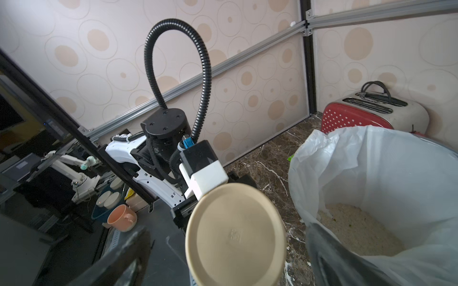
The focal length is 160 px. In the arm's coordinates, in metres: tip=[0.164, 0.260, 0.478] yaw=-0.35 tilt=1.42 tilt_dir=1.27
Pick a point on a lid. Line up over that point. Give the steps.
Lid: pixel (235, 235)
Going straight down, the gripper lands at: (248, 261)
Gap right in the picture ≈ -0.005 m
Gap up in the picture ≈ 0.015 m
Picture right, in the arm's axes = (cos(yaw), sin(yaw)) = (cos(-0.35), sin(-0.35)) = (0.939, -0.343)
Picture up, in the arm's axes = (-sin(yaw), cos(yaw)) = (0.343, 0.939)
Move = gap right × picture right + gap up × picture up = -0.005 × (0.939, -0.343) + 0.015 × (0.343, 0.939) = (0.000, 0.016) m
New position = tip + move = (0.164, 0.260) + (0.000, 0.016) = (0.164, 0.276) m
Length of the move = √(0.000² + 0.016²) = 0.016 m
Lined up before moving (within 0.02 m)? 0.016 < 0.02, so yes
